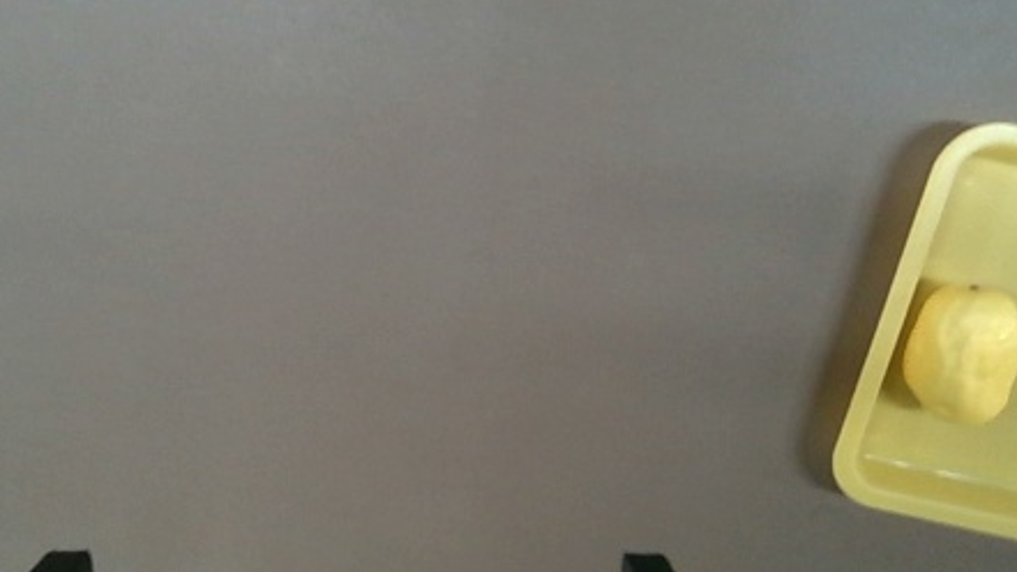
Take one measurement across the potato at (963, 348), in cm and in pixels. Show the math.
Actual size ≈ 8.4 cm
Edge pixels: (942, 415), (984, 288)
Size in the image = √((984 - 942)² + (415 - 288)²) = 134 px
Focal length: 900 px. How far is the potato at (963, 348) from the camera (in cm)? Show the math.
Distance from the camera = focal length · actual size / size in the image = 900 · 8.4 / 134 = 56.4 cm
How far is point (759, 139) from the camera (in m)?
0.57
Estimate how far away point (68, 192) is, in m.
0.64
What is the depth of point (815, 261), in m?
0.59
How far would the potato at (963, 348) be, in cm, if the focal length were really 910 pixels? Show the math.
Distance from the camera = focal length · actual size / size in the image = 910 · 8.4 / 134 = 57.0 cm
